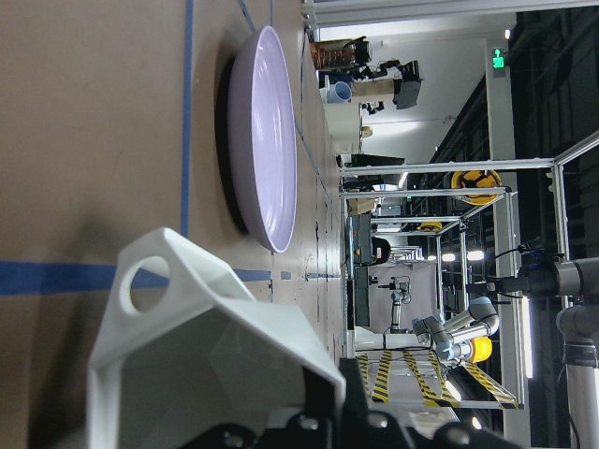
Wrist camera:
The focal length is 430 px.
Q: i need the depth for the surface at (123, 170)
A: 19.0 centimeters
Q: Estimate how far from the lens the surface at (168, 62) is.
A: 23.9 centimeters
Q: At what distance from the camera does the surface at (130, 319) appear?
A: 13.7 centimeters
